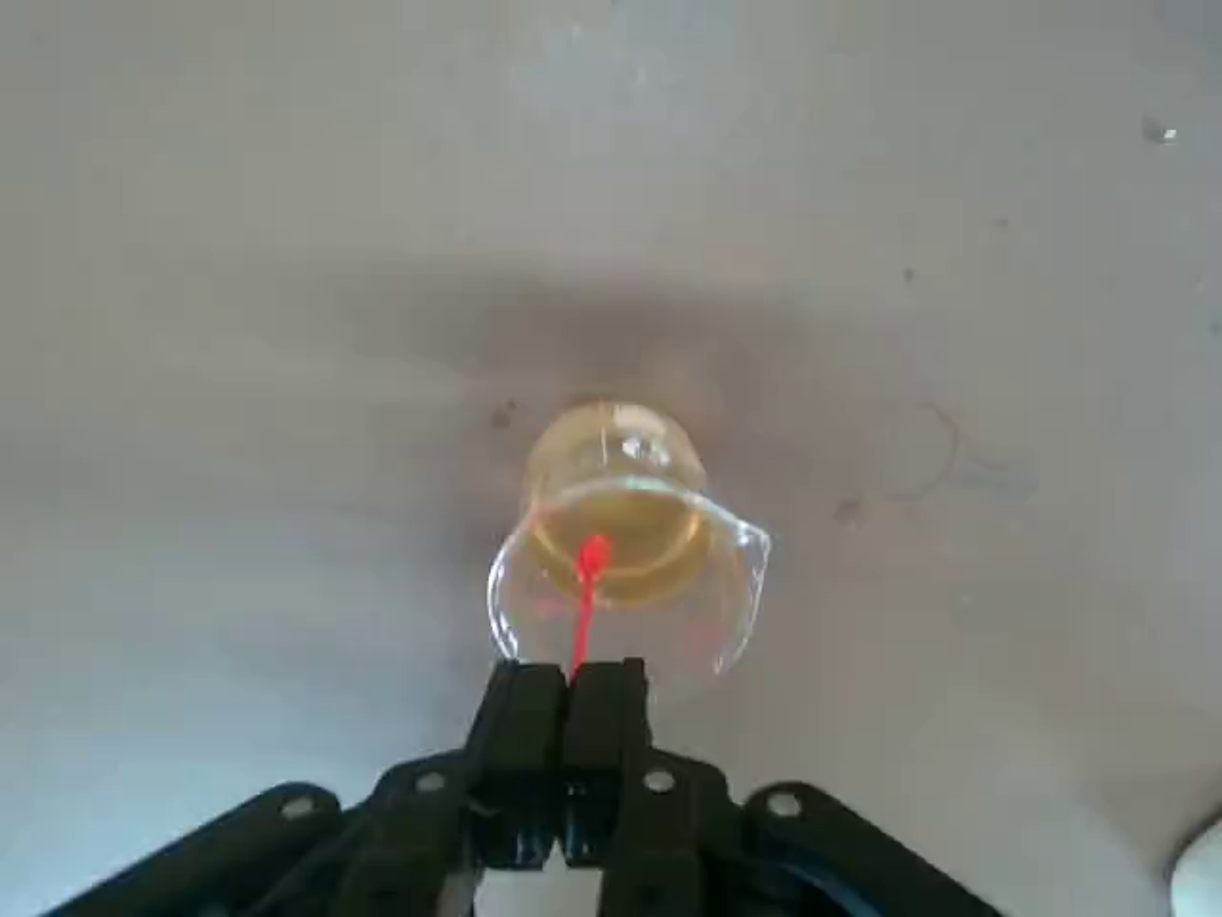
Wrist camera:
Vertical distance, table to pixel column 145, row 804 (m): 0.000
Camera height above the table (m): 0.279
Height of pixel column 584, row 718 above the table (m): 0.184
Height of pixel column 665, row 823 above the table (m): 0.212
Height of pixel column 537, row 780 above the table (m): 0.199
